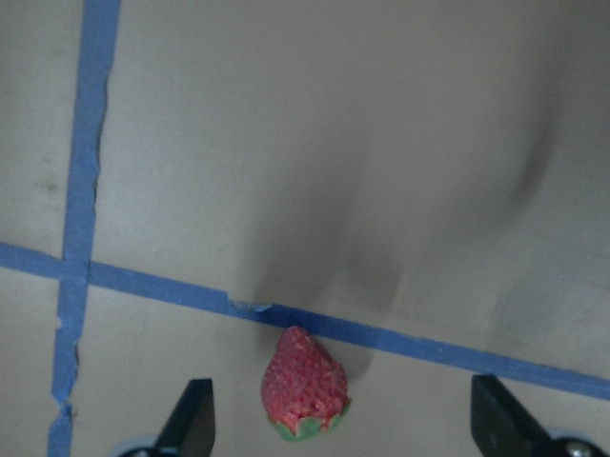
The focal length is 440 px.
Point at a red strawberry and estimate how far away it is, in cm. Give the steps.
Position in the image: (303, 389)
Edges: (272, 361), (336, 425)
Apparent size = √((336 − 272)² + (425 − 361)²) = 91 px
True size ≈ 3.0 cm
Depth = focal length × true size ÷ apparent size = 440 × 3.0 ÷ 91 = 14.5 cm
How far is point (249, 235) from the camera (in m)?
0.15
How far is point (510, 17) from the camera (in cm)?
12.5
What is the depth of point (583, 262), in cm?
15.5
